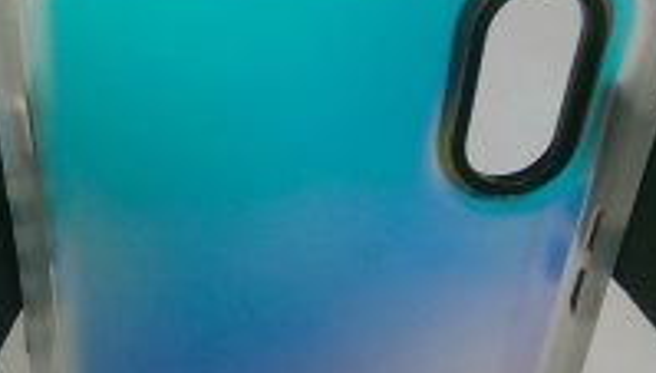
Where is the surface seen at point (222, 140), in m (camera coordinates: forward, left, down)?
(0.083, 0.012, -0.005)

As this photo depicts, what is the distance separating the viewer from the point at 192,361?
3.88 inches

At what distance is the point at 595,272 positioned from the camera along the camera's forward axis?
0.095 meters

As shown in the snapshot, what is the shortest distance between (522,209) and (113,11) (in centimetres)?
5.4

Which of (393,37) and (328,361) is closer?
(393,37)

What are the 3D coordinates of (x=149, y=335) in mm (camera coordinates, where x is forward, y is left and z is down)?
(96, 24, 20)

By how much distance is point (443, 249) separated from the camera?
93 mm

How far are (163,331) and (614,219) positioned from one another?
0.194ft

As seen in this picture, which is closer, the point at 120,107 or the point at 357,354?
the point at 120,107

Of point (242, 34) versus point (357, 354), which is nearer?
point (242, 34)

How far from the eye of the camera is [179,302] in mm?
94

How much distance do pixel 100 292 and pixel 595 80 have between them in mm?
66

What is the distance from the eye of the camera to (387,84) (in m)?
0.081

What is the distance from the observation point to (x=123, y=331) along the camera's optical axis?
0.095m

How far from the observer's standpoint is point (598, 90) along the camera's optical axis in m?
0.085

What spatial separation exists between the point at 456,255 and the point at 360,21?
0.110ft

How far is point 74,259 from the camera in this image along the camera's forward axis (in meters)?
0.089
